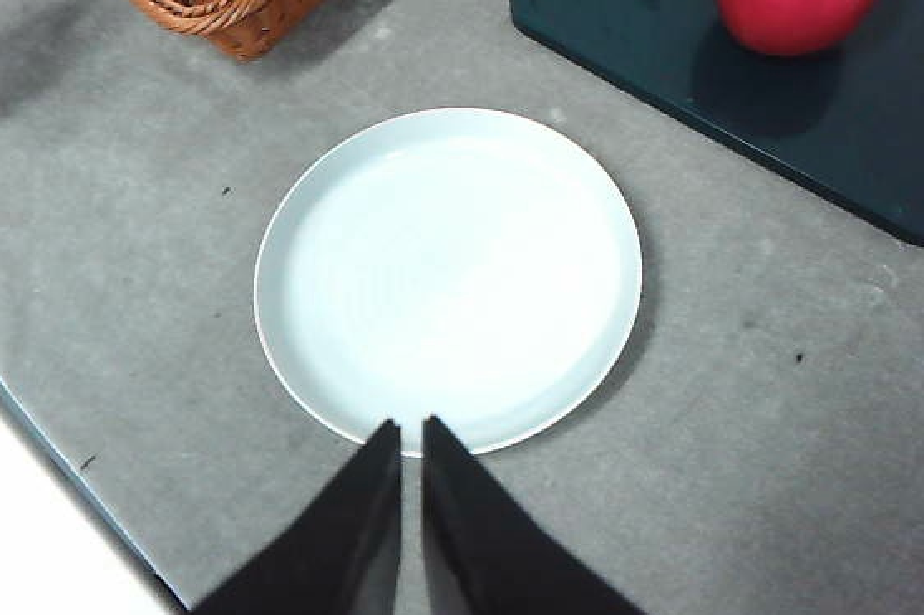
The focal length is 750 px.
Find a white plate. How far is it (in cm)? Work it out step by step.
Position in the image: (448, 269)
Edge pixels: (255, 290), (641, 271)
Span in pixels = √((641 - 255)² + (290 - 271)²) = 386 px
Actual span ≈ 18.4 cm
Distance from the camera = focal length × actual span / span in pixels = 750 × 18.4 / 386 = 35.8 cm
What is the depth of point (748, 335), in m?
0.336
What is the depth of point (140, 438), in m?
0.363
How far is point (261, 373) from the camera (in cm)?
36.8
